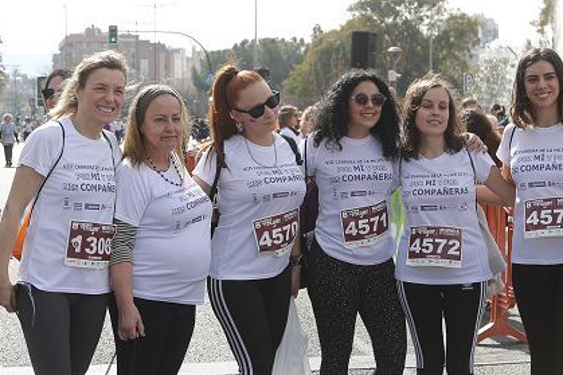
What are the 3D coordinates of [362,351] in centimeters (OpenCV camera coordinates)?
(57, 115, 852)

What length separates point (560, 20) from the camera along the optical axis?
6763cm

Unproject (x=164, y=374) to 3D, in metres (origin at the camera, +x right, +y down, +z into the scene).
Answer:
(-0.49, 0.78, 5.08)

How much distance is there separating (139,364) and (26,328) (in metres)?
0.49

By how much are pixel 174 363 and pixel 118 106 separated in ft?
3.62

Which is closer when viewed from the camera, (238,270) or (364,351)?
(238,270)

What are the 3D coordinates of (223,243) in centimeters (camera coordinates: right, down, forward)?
(-24, 24, 513)

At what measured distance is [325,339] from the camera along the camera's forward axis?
544 centimetres

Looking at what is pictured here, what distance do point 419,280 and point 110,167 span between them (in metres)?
1.46

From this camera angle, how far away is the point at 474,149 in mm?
5534

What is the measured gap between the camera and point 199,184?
5.19 meters

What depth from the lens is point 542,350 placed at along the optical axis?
5346 millimetres

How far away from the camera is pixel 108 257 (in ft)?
15.7

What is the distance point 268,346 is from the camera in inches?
204

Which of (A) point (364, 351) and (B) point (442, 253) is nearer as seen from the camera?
(B) point (442, 253)

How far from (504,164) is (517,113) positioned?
0.92 feet

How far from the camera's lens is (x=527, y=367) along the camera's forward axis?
800cm

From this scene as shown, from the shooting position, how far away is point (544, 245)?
5225 mm

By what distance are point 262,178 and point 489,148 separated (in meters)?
1.47

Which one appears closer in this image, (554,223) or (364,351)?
(554,223)

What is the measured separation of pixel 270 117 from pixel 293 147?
0.61 ft
